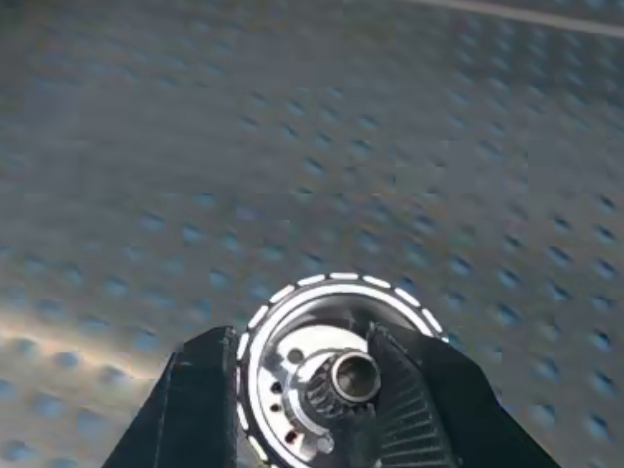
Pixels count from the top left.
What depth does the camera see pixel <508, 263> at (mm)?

261 millimeters.

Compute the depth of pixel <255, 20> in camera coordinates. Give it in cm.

35.0 centimeters.

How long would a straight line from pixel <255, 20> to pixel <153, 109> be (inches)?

3.4 inches.

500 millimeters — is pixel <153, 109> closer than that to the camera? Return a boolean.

True

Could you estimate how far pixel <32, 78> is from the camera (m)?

0.307 meters.

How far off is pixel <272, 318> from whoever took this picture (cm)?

10.3 centimeters.

